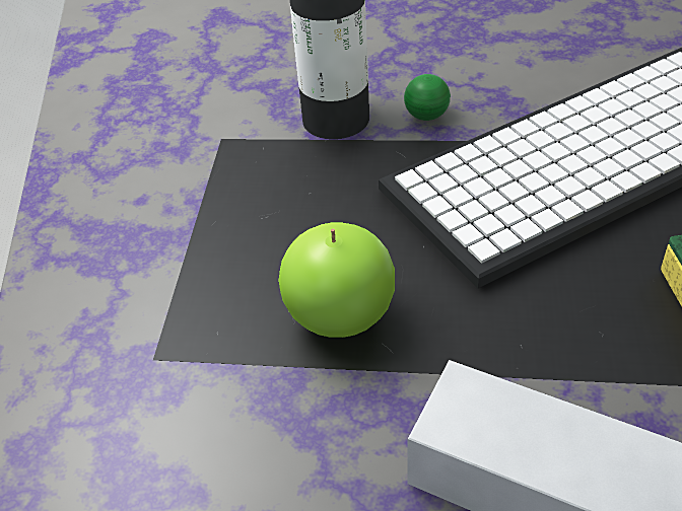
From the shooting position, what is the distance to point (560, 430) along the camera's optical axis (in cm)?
47.4

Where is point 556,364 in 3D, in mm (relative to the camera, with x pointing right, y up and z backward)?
(140, -71, -566)

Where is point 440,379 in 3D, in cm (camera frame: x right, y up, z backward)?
(5.8, -7.2, -50.1)

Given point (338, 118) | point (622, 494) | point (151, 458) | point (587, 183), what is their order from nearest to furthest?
1. point (622, 494)
2. point (151, 458)
3. point (587, 183)
4. point (338, 118)

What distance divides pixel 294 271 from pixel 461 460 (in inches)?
6.44

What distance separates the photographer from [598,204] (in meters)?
0.647

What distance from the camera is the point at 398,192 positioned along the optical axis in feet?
2.206

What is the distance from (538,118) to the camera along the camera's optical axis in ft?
2.373

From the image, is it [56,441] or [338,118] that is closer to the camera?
[56,441]

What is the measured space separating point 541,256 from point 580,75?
24.1cm

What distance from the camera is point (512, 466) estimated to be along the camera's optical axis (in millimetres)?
459

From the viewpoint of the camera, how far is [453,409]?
1.597ft

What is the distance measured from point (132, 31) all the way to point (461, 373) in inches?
22.70

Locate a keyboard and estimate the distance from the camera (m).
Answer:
(584, 157), 0.684 m

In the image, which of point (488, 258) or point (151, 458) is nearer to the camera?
point (151, 458)

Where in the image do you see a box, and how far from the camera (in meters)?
(542,452), 0.464 meters

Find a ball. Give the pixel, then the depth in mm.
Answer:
(426, 96), 729 mm

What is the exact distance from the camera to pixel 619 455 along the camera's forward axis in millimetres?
461

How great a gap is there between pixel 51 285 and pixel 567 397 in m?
0.379

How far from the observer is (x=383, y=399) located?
553 mm
